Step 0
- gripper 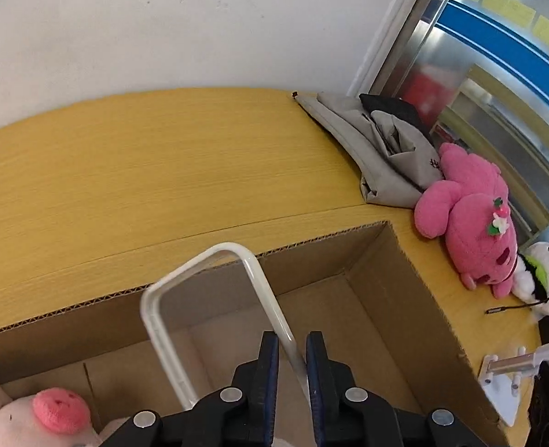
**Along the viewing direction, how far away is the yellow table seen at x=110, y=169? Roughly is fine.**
12 inches.

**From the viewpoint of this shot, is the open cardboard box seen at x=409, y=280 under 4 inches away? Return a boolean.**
False

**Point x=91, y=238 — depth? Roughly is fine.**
10 inches.

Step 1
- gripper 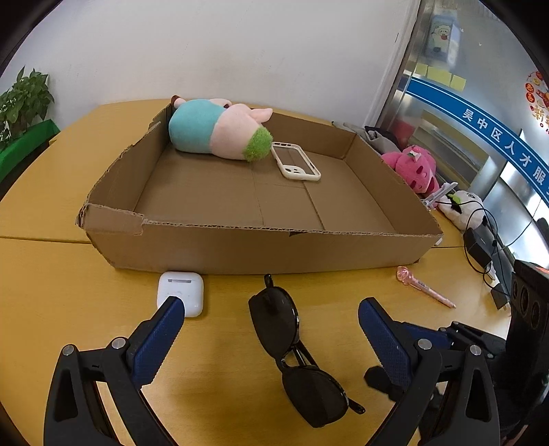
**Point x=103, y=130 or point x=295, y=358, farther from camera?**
Point x=103, y=130.

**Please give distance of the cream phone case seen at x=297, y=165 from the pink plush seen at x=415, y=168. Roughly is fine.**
14 inches.

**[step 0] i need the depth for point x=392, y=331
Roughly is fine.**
9 inches.

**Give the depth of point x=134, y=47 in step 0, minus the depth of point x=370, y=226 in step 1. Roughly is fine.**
3 inches.

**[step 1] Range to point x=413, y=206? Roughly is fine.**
12 inches.

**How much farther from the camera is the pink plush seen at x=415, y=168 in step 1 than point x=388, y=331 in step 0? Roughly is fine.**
9 inches.

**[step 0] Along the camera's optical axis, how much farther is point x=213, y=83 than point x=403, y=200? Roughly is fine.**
5 inches.

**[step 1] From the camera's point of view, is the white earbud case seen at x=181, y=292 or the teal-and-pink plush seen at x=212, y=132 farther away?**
The teal-and-pink plush.

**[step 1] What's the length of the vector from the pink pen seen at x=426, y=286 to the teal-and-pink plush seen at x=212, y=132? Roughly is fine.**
16 inches.

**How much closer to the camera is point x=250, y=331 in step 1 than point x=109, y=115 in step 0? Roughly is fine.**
9 inches.

